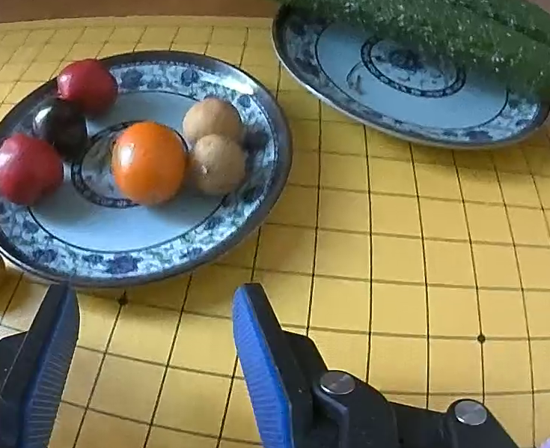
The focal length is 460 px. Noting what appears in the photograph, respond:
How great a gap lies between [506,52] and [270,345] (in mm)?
200

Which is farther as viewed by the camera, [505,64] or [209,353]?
[505,64]

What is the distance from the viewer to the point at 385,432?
7.3 cm

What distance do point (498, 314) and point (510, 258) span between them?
0.096ft

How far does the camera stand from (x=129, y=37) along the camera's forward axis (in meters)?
0.280

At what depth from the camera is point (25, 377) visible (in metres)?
0.074

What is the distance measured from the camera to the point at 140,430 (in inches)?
5.54

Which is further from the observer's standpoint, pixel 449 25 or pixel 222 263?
pixel 449 25

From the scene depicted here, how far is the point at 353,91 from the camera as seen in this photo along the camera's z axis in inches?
9.40

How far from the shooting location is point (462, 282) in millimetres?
181

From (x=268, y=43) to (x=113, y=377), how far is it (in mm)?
215

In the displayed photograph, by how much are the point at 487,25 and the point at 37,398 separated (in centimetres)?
25.0

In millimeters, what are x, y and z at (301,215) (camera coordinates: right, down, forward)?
(11, -4, 198)

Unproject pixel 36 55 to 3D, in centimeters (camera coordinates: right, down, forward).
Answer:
(-15.9, -11.5, 26.8)

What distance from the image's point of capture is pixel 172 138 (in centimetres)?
17.8

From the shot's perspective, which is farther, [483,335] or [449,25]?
[449,25]

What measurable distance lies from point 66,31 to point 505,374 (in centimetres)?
33.5

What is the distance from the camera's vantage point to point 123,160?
174 millimetres

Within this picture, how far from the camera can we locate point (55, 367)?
3.37 inches

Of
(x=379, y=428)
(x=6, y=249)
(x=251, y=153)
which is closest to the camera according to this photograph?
(x=379, y=428)

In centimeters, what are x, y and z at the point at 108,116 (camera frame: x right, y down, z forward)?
(-8.6, -5.6, 22.4)

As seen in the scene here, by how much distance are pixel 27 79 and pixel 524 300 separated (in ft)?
0.993

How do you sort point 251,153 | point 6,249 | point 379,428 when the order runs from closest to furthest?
point 379,428
point 6,249
point 251,153
